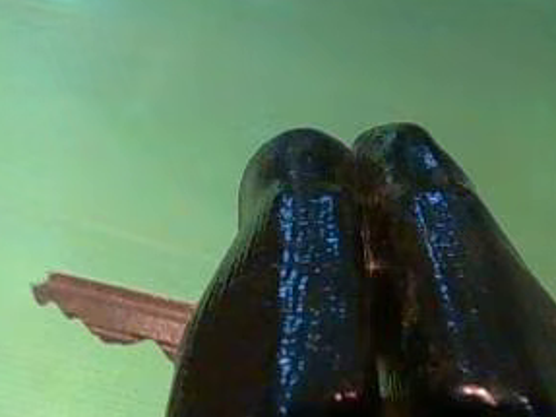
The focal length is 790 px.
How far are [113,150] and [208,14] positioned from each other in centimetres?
11.1

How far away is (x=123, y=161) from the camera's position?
330mm

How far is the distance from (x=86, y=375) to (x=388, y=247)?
21.2cm

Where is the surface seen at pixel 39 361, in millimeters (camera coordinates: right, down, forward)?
(-79, 50, 268)

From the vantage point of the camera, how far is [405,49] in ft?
1.354

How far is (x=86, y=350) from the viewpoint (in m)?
0.273

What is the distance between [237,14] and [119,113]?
100 mm

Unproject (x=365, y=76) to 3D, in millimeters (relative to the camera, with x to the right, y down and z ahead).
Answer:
(44, -67, 392)

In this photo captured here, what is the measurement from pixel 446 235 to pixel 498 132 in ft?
1.070

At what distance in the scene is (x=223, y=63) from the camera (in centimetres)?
38.2

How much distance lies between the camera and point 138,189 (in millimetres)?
322

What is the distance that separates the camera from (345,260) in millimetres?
70

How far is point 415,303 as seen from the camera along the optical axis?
67mm

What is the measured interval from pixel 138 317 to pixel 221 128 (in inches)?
4.06

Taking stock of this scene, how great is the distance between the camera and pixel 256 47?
0.394 m

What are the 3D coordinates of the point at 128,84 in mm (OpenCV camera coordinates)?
(-70, -58, 362)

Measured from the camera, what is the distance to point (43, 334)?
27.4 centimetres
